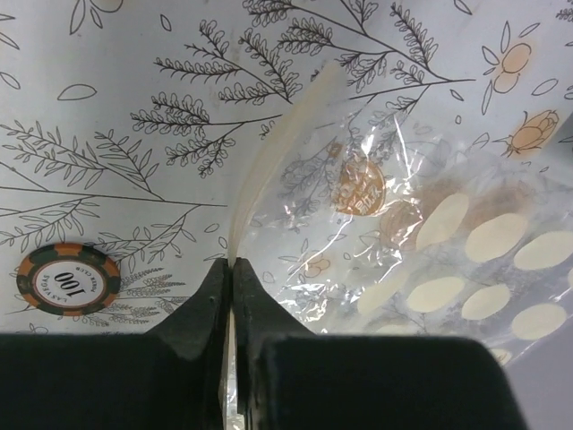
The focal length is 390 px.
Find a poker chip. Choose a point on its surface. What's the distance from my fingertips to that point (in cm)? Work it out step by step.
Where the fingertips would meet: at (232, 267), depth ≈ 14.9 cm
Poker chip: at (68, 275), depth ≈ 15.7 cm
Ahead = object depth - fingertip depth = 15.7 - 14.9 = 0.8 cm
Right of the fingertips ≈ -6.7 cm
Down from the fingertips ≈ 0.4 cm
Total distance = √(ahead² + right² + down²) = √(0.8² + (-6.7)² + 0.4²) = 6.8 cm
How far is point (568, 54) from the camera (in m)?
0.140
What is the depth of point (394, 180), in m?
0.160
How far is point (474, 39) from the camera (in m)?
0.130
